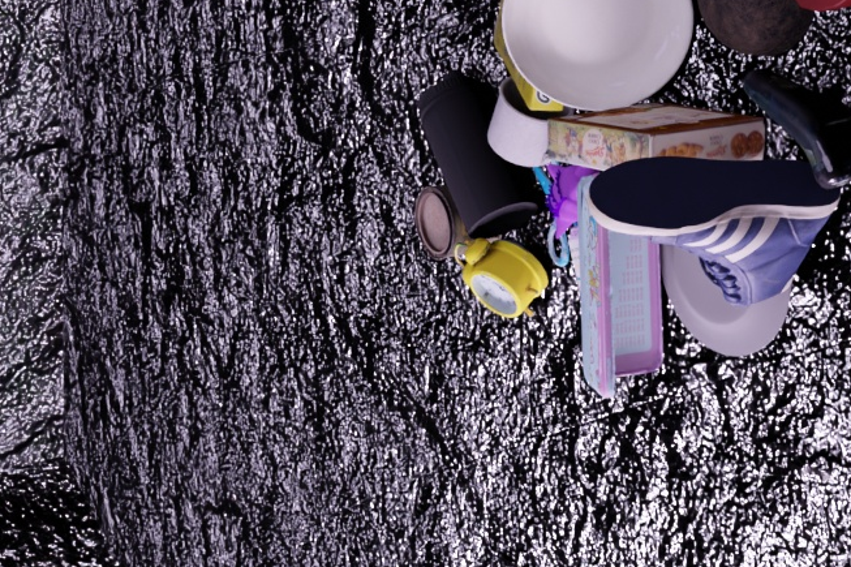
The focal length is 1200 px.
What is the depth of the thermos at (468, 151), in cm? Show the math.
Edge pixels: (444, 77), (511, 229)
Real size across the line of sight ~ 19.6 cm
Size in the image = sqrt((511 - 444)**2 + (229 - 77)**2) = 166 px
Depth = focal length * real size / size in the image = 1200 * 19.6 / 166 = 141.7 cm
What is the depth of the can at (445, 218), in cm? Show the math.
Edge pixels: (420, 190), (457, 258)
Real size across the line of sight ~ 9.6 cm
Size in the image = sqrt((457 - 420)**2 + (258 - 190)**2) = 77 px
Depth = focal length * real size / size in the image = 1200 * 9.6 / 77 = 149.6 cm
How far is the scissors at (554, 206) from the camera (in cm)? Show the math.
Edge pixels: (549, 166), (565, 267)
Real size across the line of sight ~ 11.5 cm
Size in the image = sqrt((565 - 549)**2 + (267 - 166)**2) = 102 px
Depth = focal length * real size / size in the image = 1200 * 11.5 / 102 = 135.3 cm
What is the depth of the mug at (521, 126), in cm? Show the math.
Edge pixels: (511, 81), (512, 164)
Real size across the line of sight ~ 9.0 cm
Size in the image = sqrt((512 - 511)**2 + (164 - 81)**2) = 83 px
Depth = focal length * real size / size in the image = 1200 * 9.0 / 83 = 130.1 cm
